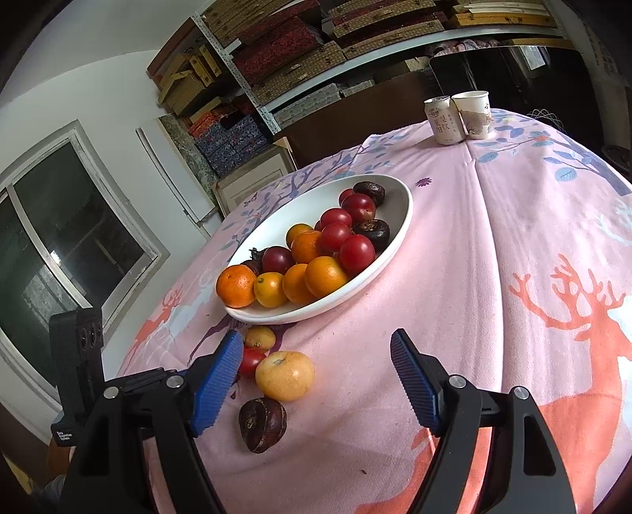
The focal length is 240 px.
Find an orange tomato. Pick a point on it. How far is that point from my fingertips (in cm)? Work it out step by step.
Where the fingertips would meet: pixel (320, 336), depth ≈ 12.9 cm
Orange tomato: pixel (326, 275), depth ≈ 19.1 cm
Forward = object depth - fingertip depth = 19.1 - 12.9 = 6.2 cm
Right of the fingertips ≈ 0.5 cm
Down from the fingertips ≈ -3.2 cm
Distance = sqrt(forward^2 + right^2 + down^2) = sqrt(6.2^2 + 0.5^2 + (-3.2)^2) = 7.0 cm
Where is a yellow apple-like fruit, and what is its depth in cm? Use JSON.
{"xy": [284, 375], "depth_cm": 15.6}
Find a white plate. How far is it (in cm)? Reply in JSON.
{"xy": [306, 207], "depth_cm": 38.1}
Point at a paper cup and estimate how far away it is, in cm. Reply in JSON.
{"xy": [473, 104], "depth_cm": 27.9}
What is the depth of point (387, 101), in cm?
93.6
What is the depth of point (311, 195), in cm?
38.1
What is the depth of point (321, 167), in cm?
60.0
